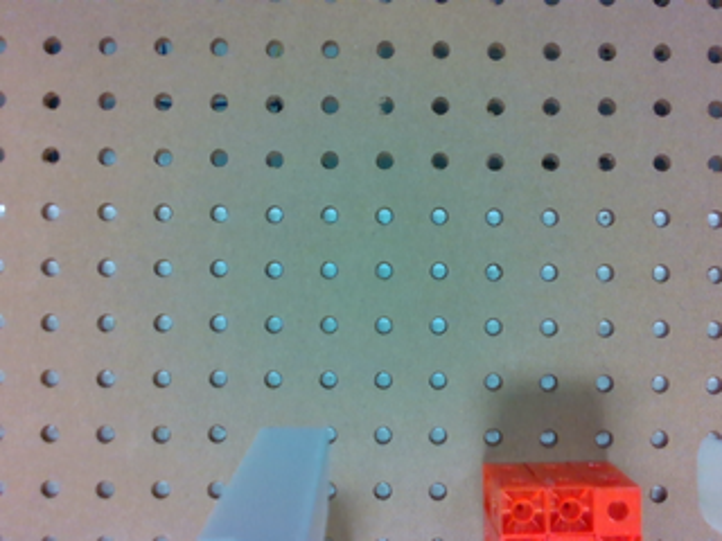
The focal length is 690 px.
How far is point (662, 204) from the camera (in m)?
0.320
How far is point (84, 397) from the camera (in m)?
0.320
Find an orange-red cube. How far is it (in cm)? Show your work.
Location: (560, 506)
Edges: (486, 501), (641, 501)
Size in pixels = 641 - 486 = 155 px
Physical size: about 6.3 cm
Distance = focal length * physical size / size in pixels = 690 * 6.3 / 155 = 28.0 cm
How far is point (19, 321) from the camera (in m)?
0.320
